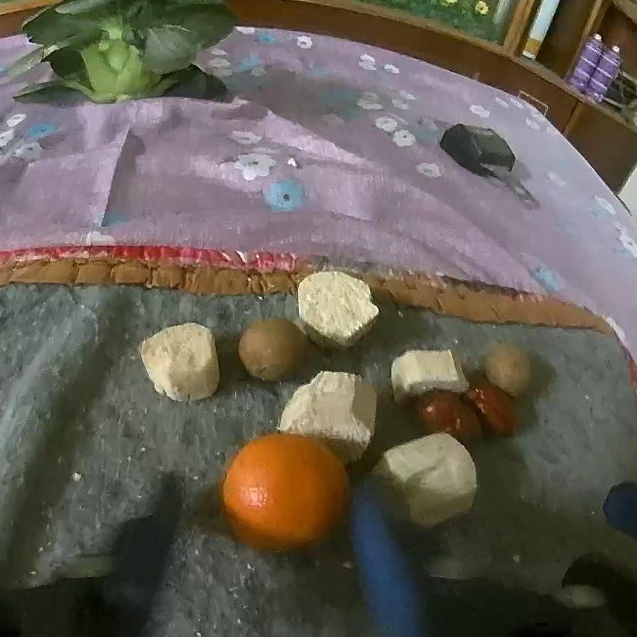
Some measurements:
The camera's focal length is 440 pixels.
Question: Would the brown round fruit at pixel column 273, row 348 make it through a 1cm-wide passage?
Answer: No.

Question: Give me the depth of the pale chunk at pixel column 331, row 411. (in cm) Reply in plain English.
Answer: The camera is 12.5cm from the pale chunk at pixel column 331, row 411.

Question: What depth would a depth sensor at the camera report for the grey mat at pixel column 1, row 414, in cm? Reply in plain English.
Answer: The depth is 13.1cm.

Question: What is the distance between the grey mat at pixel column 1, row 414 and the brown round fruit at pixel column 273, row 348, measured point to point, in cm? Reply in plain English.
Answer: Around 9.6cm.

